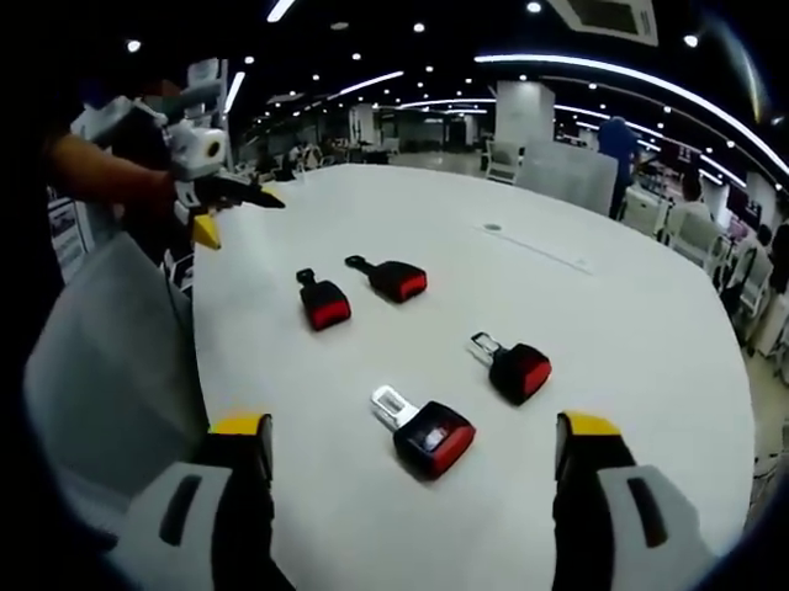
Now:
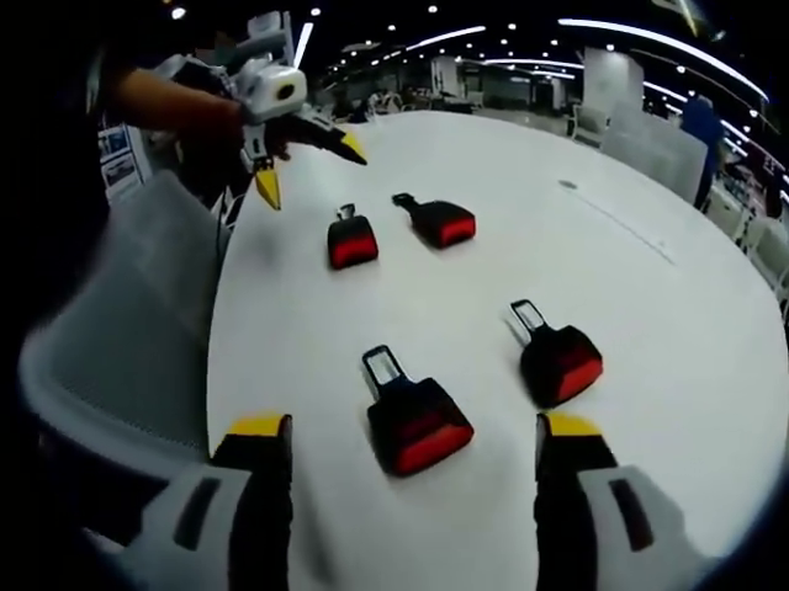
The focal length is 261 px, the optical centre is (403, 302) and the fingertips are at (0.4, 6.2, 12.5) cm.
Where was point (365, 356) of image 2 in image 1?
[372, 396]
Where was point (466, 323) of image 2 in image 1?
[439, 358]
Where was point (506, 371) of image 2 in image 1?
[480, 386]
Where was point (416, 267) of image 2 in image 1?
[384, 321]
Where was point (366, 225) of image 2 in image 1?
[335, 289]
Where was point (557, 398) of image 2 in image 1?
[525, 395]
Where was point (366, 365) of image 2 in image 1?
[375, 403]
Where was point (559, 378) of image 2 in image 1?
[522, 380]
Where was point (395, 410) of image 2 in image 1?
[414, 429]
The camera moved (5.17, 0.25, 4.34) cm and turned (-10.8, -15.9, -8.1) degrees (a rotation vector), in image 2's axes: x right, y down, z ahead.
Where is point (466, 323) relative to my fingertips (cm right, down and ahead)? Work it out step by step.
In image 1: (439, 358)
Lens distortion: small
Without the rotation = (439, 358) rotated by (10.8, 15.9, 8.1) degrees = (510, 320)
Parallax in x = 510 − 466 = 44 px
Pixels from centre = 510 − 403 = 107 px
Depth = (focal length × move right − pixels from centre × move ahead) / parallax = (261 × 5.17 − 107 × 4.34) / 44 = (1349.37 − 464.38) / 44 = 884.99 / 44 = 20.1 cm
Right of the camera = (x − centre x) × depth / focal length = (466 − 403) × 20.1 / 261 = 4.9 cm
Down from the camera = (y − centre y) × depth / focal length = (323 − 302) × 20.1 / 261 = 1.6 cm
Offset = (right, down, depth) − fingertips = (4.9, 1.6, 20.1) − (0.4, 6.2, 12.5) = (4.5, -4.6, 7.6) cm
Would closing now pinch that exact spot? no
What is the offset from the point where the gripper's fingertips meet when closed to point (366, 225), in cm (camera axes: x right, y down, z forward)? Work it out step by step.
In image 1: (335, 289)
Lens distortion: small
Without the rotation = (335, 289) rotated by (10.8, 15.9, 8.1) degrees = (414, 235)
Parallax in x = 414 − 366 = 48 px
Pixels from centre = 414 − 403 = 11 px
Depth = (focal length × move right − pixels from centre × move ahead) / parallax = (261 × 5.17 − 11 × 4.34) / 48 = (1349.37 − 47.74) / 48 = 1301.63 / 48 = 27.1 cm
Right of the camera ≈ -3.9 cm
Down from the camera ≈ -8.3 cm
Offset = (right, down, depth) − fingertips = (-3.9, -8.3, 27.1) − (0.4, 6.2, 12.5) = (-4.3, -14.5, 14.6) cm
Would closing now pinch that exact spot? no
